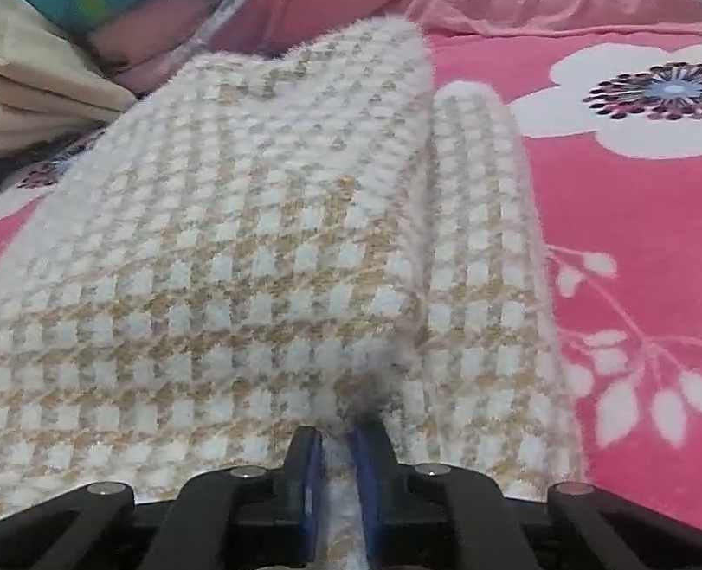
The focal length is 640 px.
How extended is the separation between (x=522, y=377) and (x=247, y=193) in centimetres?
8.9

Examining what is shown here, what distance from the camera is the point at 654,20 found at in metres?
0.531

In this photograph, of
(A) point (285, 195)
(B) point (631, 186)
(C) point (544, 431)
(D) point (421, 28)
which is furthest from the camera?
(D) point (421, 28)

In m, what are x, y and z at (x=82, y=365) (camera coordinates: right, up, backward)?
(-0.069, -0.021, -0.155)

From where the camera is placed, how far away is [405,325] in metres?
0.149

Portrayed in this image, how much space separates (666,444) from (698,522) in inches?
1.18

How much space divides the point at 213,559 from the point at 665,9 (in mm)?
623

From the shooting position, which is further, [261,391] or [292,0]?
[292,0]

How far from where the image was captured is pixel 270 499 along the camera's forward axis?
98 millimetres

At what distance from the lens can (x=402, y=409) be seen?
14.5cm

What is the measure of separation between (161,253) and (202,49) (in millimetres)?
657

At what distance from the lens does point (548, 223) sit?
0.306 metres

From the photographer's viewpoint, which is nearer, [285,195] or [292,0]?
[285,195]

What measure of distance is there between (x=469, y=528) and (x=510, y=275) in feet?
0.347

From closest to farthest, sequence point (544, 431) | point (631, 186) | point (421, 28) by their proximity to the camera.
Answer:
point (544, 431)
point (631, 186)
point (421, 28)

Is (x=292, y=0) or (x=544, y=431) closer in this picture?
(x=544, y=431)

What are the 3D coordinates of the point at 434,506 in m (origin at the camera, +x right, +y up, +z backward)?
(0.013, -0.033, -0.093)

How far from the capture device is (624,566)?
0.064 metres

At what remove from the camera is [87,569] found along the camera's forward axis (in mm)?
69

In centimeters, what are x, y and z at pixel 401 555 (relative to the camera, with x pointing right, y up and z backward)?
(0.7, -4.0, -8.9)

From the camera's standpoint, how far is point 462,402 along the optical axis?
0.148 m

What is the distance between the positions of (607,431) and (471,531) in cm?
12.4

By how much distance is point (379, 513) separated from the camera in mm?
92
